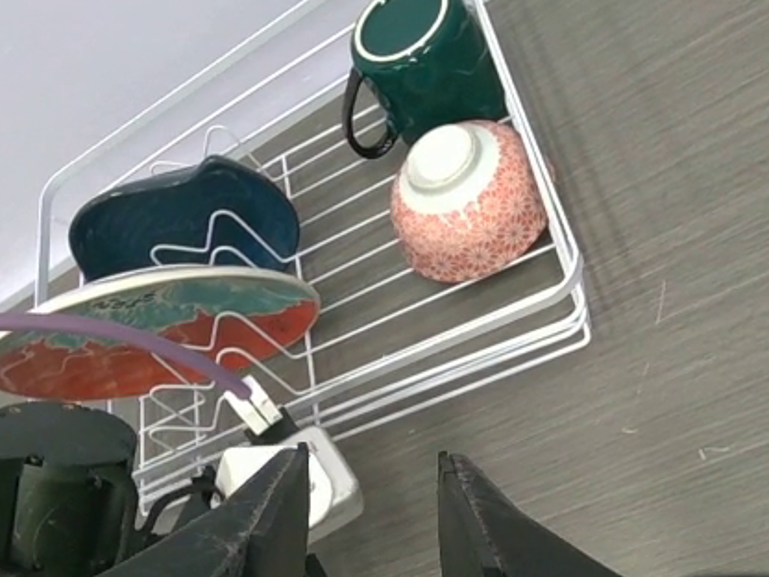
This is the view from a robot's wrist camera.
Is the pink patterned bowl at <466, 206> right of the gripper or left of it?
Right.
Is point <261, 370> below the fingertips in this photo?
No.
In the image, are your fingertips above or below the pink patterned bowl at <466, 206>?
Below.
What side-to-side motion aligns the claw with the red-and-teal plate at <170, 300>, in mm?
Left: 129 millimetres.
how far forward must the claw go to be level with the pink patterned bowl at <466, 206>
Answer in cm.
Approx. 28.8 centimetres.
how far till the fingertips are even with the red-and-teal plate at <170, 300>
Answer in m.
Approx. 0.244 metres.
